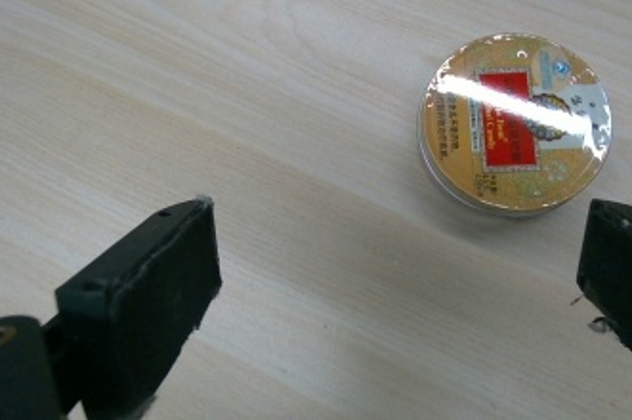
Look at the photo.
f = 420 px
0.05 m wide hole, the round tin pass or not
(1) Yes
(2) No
(2)
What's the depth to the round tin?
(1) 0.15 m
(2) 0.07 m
(1)
